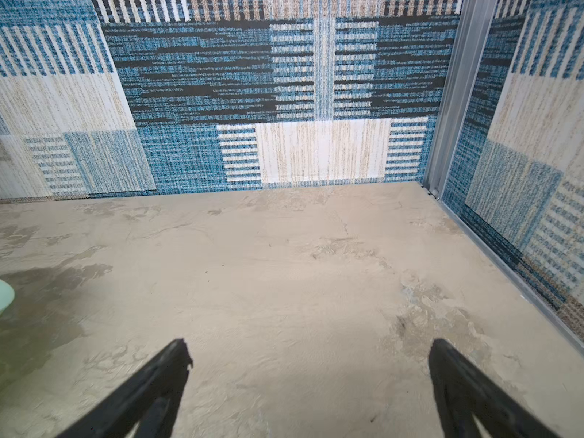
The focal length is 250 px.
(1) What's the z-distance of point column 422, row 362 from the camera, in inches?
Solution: 8 in
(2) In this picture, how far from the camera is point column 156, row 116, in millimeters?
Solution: 457 mm
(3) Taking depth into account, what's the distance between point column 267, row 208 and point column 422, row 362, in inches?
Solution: 12 in
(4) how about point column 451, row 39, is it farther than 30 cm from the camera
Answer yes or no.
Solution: yes
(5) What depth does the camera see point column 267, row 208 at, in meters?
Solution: 0.42 m
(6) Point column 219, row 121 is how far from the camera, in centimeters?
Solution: 46 cm
